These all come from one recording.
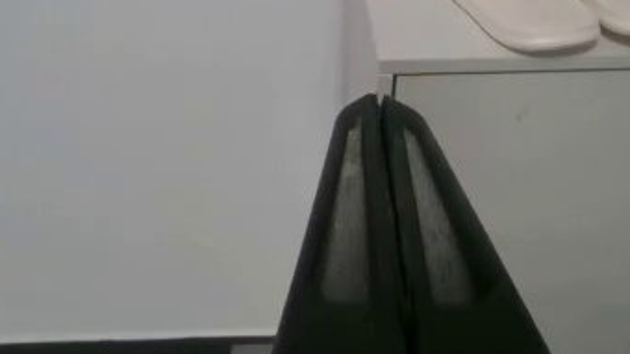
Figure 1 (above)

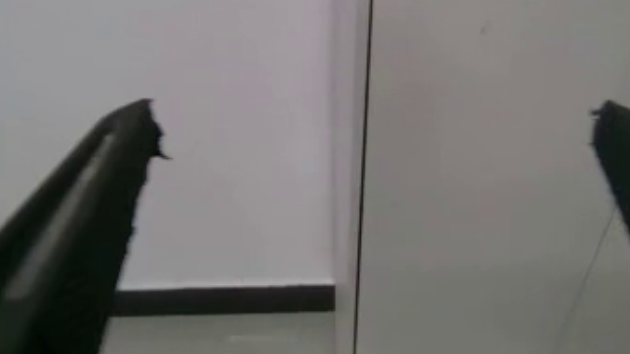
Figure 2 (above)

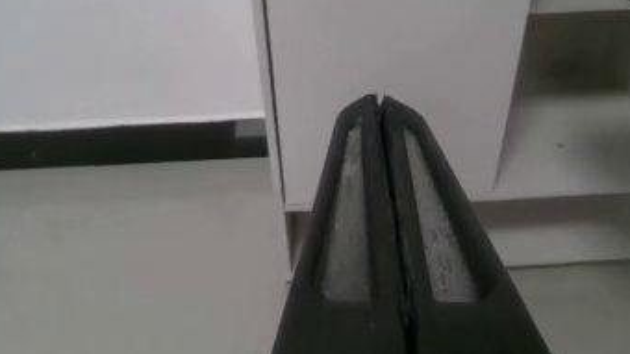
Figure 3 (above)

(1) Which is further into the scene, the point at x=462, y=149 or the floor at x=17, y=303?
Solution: floor at x=17, y=303
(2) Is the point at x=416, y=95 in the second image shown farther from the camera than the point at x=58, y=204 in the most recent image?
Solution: No
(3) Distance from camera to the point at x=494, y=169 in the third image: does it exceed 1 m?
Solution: No
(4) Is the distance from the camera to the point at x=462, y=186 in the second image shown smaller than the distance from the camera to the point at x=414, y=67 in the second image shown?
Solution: No
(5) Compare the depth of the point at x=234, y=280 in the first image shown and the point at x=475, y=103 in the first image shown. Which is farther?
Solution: point at x=234, y=280 in the first image shown
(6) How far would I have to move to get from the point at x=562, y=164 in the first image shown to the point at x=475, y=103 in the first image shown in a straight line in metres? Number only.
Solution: 0.076
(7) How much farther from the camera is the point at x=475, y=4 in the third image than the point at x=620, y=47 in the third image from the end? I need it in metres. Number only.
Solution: 0.144
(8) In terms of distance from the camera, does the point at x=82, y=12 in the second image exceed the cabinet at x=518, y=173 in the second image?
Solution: Yes
